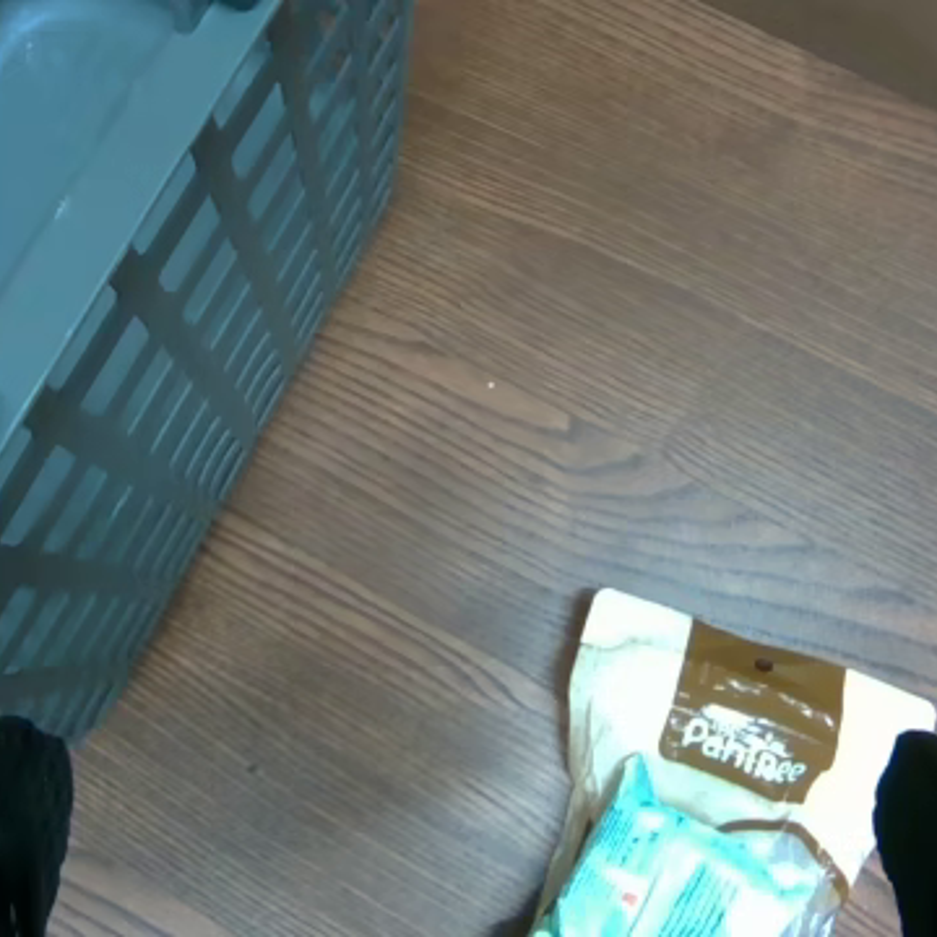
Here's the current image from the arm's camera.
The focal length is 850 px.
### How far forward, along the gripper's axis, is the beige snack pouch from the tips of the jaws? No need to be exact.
approximately 20 cm

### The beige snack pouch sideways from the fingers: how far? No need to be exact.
right: 12 cm

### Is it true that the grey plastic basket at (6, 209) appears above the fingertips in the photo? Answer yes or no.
yes

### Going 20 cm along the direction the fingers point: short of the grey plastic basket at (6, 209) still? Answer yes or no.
yes

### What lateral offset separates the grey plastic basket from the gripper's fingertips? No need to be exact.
left: 23 cm

